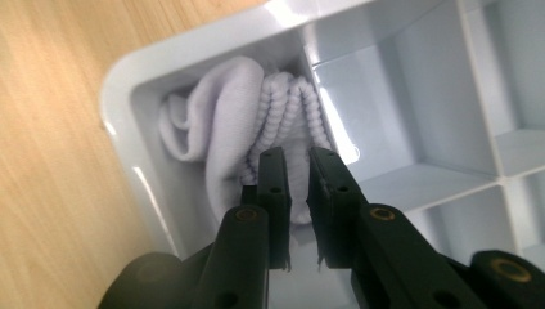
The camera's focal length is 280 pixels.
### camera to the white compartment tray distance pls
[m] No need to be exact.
Approx. 0.15 metres

